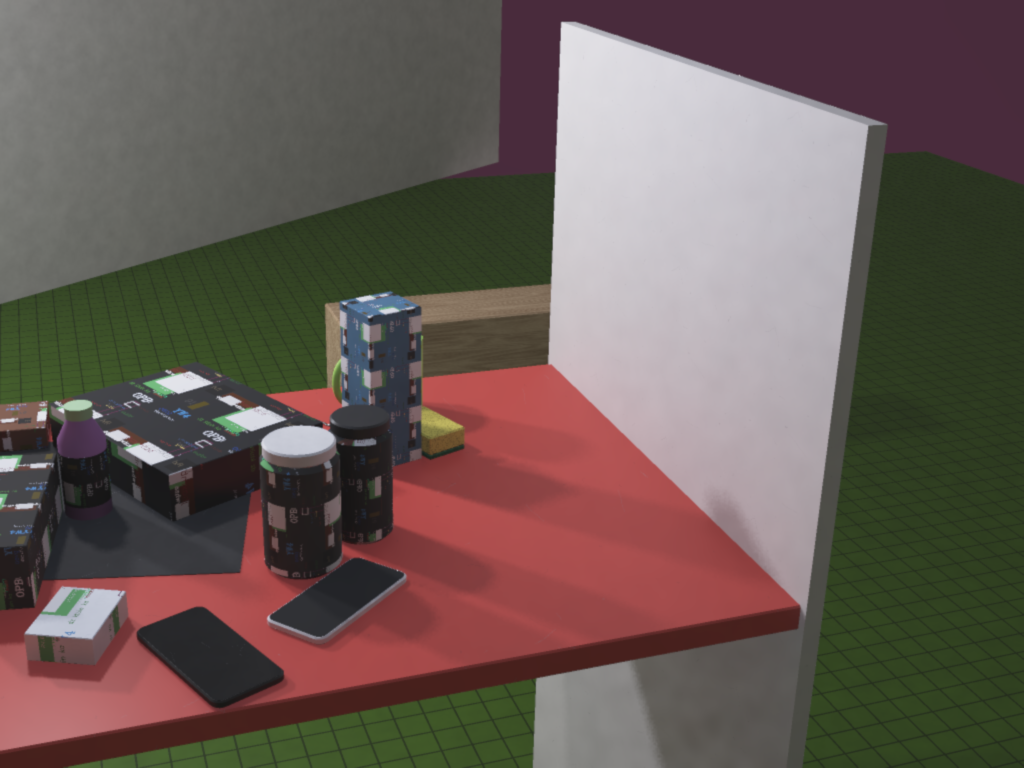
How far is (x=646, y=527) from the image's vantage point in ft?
4.851

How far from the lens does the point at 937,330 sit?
442.9 cm

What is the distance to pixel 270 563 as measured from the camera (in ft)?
4.448

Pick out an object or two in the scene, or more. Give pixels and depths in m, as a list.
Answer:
- jar [364,472]: 1.387 m

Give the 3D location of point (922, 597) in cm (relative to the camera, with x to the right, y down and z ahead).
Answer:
(88.3, 45.9, 282.3)

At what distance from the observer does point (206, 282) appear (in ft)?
15.455

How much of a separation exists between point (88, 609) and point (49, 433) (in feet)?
1.623

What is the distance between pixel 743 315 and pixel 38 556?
0.763 m

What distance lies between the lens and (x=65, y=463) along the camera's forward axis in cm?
143.5

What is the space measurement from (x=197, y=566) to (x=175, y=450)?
0.177 meters

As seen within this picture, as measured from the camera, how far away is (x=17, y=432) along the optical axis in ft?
5.282

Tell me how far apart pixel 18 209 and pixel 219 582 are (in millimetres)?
3443

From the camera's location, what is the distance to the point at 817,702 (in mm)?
2463

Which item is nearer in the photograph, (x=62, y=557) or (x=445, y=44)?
(x=62, y=557)

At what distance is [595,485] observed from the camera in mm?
1573

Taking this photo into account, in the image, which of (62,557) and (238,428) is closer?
(62,557)

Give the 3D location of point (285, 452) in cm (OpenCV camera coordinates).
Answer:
(-22.5, 6.8, 130.5)
